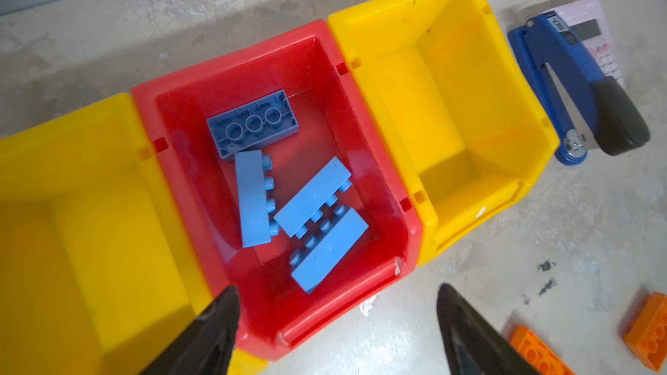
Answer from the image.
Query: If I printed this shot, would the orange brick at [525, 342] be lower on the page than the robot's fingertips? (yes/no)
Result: Yes.
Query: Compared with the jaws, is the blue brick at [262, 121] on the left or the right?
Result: The side of the gripper that the blue brick at [262, 121] is on is the left.
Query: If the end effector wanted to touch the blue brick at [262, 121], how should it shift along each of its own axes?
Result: In the end effector's frame, the offset from the fingertips to the blue brick at [262, 121] is 0.057 m left, 0.022 m up and 0.124 m forward.
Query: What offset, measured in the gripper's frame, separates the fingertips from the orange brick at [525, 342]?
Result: The three-part move needed to put the fingertips on the orange brick at [525, 342] is 0.174 m right, 0.157 m down and 0.065 m forward.
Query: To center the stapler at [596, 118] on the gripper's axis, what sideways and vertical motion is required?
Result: For a straight-on approach to the stapler, shift the end effector 0.244 m right and 0.013 m up.
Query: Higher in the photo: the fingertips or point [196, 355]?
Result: The fingertips are higher in the photo.
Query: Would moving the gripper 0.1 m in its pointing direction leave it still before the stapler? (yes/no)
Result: Yes.
